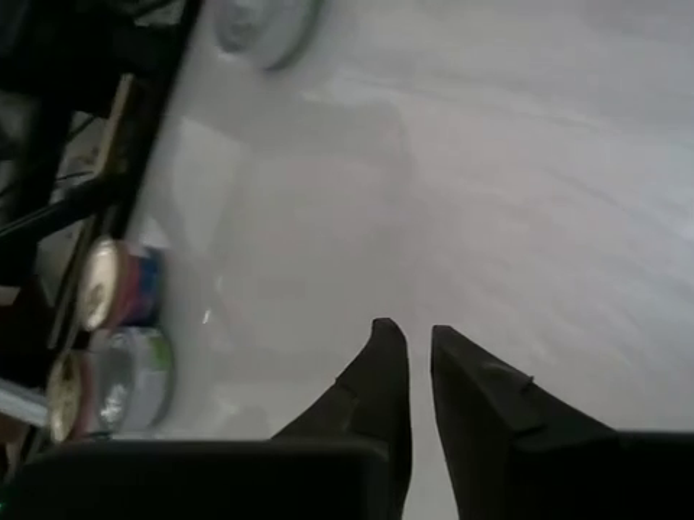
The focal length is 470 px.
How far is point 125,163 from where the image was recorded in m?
0.50

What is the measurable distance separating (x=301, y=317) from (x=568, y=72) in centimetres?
19.4

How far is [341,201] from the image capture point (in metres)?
0.28

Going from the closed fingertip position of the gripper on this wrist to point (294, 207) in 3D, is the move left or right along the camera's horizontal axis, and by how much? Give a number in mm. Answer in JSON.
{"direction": "left", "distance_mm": 51}

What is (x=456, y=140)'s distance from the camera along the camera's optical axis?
22.9 cm

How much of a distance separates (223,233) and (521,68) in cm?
24.9

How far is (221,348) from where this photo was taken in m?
0.35

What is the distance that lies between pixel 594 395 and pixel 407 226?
11.8 cm

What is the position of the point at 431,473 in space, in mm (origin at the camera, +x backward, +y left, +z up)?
(-209, -39, -97)

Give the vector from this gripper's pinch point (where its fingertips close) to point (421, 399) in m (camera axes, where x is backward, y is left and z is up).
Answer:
(-0.111, -0.019, -0.047)

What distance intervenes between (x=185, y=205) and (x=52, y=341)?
293 millimetres

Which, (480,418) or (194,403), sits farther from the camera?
(194,403)

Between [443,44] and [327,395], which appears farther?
[443,44]

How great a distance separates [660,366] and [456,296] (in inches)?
3.38

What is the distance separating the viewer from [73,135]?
2.474ft

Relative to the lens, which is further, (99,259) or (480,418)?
(99,259)

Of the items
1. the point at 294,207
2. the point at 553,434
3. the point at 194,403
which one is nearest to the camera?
the point at 553,434

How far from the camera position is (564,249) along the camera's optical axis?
183 millimetres

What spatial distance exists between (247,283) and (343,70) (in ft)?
0.52

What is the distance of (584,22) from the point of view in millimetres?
191

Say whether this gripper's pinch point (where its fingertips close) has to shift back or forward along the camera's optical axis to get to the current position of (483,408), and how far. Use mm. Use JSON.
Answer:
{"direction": "back", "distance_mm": 38}

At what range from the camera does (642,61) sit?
0.17m

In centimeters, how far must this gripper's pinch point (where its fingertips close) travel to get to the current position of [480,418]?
3.8

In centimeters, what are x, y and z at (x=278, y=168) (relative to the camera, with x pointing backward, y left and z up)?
(-33.3, 4.8, 6.5)

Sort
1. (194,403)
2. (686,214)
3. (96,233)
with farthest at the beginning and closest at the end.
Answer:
(96,233) > (194,403) > (686,214)

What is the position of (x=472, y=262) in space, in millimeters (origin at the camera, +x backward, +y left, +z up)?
(-212, -58, -1)

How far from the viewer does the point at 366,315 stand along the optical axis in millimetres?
252
